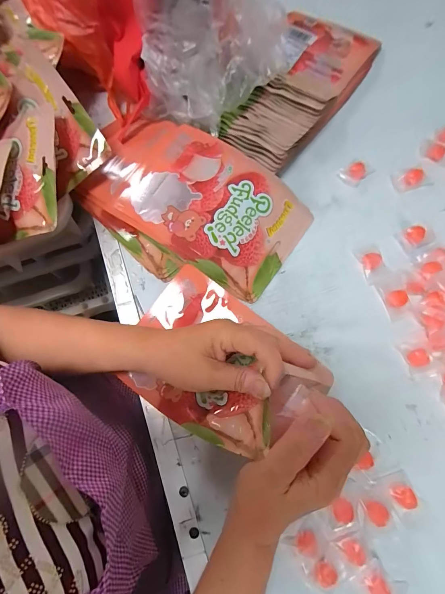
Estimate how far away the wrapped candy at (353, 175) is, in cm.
41.7
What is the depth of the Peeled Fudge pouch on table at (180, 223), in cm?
39.8
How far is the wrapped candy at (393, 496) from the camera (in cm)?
30.5
